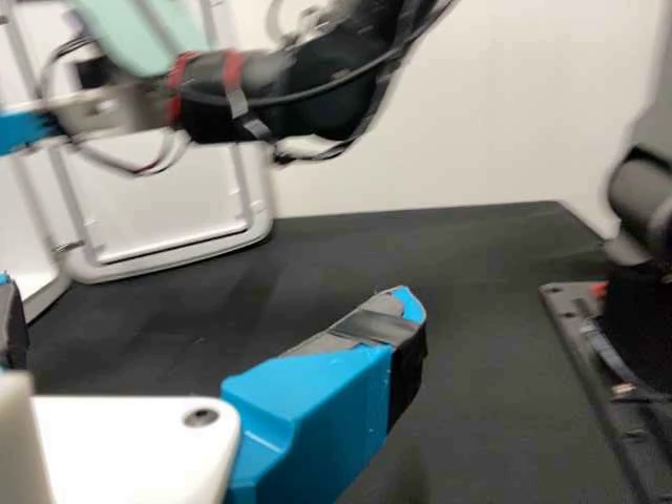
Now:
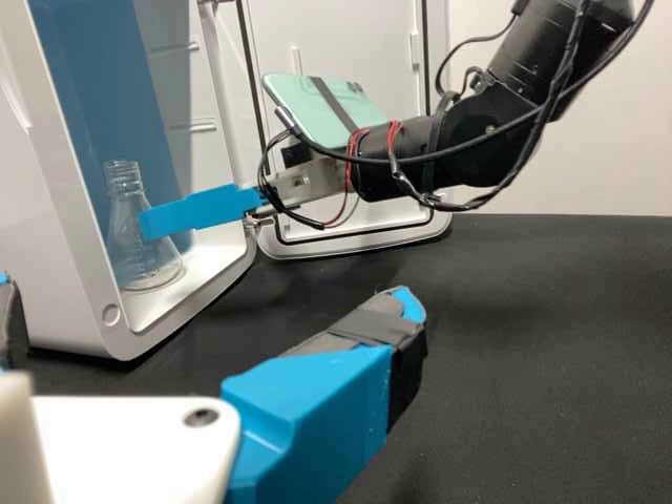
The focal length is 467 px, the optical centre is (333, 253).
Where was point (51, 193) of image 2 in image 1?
out of view
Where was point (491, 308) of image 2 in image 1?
[288, 304]
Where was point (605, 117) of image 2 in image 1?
[389, 125]
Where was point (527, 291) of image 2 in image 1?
[321, 285]
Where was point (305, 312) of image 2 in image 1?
[111, 333]
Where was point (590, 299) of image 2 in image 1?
[368, 286]
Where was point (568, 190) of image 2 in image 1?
[371, 190]
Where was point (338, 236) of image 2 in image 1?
[155, 252]
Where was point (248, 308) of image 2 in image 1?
[51, 337]
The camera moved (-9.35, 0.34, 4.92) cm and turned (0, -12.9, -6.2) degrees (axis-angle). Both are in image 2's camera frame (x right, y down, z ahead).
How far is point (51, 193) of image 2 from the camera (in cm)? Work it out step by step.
Match in image 1: out of view, so can't triangulate
Depth by eye ≈ 35.1 cm
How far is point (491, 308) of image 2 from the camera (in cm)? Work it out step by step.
Match in image 1: (288, 304)
Lens distortion: small
Corrected for the turn = (288, 304) rotated by (0, 12.9, 6.2) degrees = (388, 305)
Parallax in x = 388 − 491 = -103 px
Pixels from centre = 388 − 333 = 55 px
Depth = (focal length × move right − pixels from centre × move ahead) / parallax = (467 × (-9.35) − 55 × 4.92) / (-103) = (-4366.45 − 270.6) / (-103) = -4637.05 / (-103) = 45.0 cm
